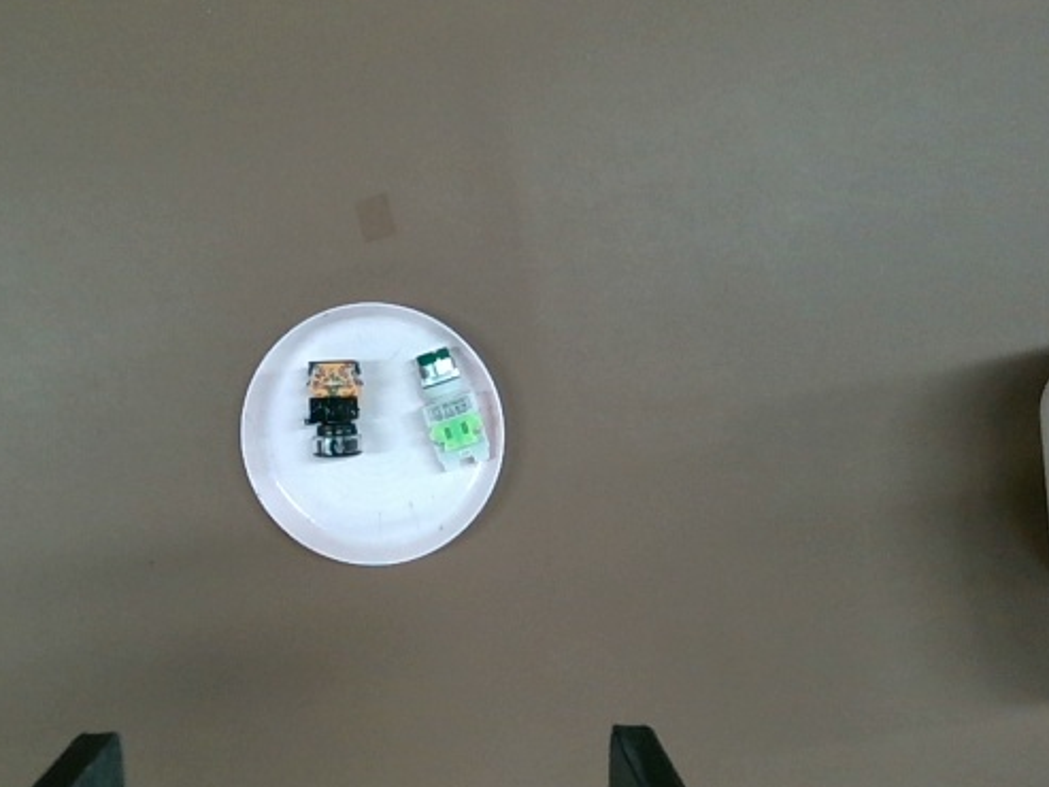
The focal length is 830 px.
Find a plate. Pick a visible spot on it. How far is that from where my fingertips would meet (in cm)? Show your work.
Where the fingertips would meet: pixel (372, 748), depth ≈ 16.4 cm
Plate: pixel (375, 517), depth ≈ 59.6 cm
Ahead = object depth - fingertip depth = 59.6 - 16.4 = 43.2 cm
Right of the fingertips ≈ -2.4 cm
Down from the fingertips ≈ -0.3 cm
Distance = √(ahead² + right² + down²) = √(43.2² + (-2.4)² + (-0.3)²) = 43.3 cm
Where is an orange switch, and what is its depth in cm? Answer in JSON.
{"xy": [335, 407], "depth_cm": 57.1}
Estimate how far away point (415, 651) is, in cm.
60.7
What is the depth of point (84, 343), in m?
0.593
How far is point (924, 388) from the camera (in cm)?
57.4
